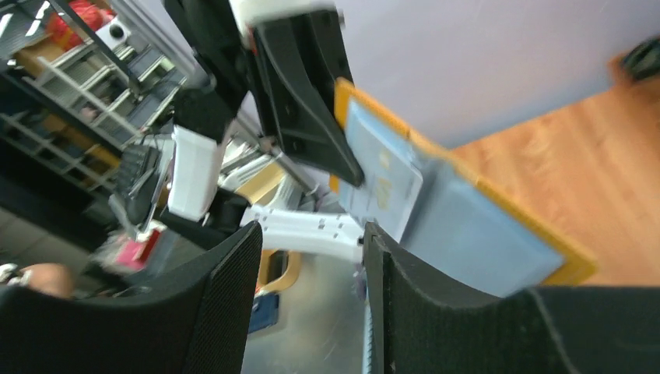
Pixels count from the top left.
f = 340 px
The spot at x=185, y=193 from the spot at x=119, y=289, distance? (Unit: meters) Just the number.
3.92
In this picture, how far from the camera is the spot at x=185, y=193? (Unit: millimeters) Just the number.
457
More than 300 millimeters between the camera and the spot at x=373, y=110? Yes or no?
no
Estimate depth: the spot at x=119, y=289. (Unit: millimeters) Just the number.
3603
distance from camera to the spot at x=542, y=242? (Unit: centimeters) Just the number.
13
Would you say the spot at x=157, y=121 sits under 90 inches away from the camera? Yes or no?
no
